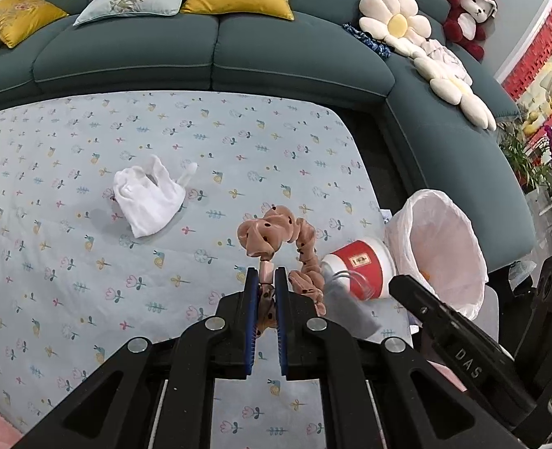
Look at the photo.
- Which is at a greater distance from the camera, the spot at (211, 335) or the spot at (233, 110)?
= spot at (233, 110)
- So how far is the spot at (211, 335) from the spot at (386, 290) (cm)?
= 29.0
- Depth-wise, which is further back, the spot at (77, 290) or the spot at (187, 160)?
= spot at (187, 160)
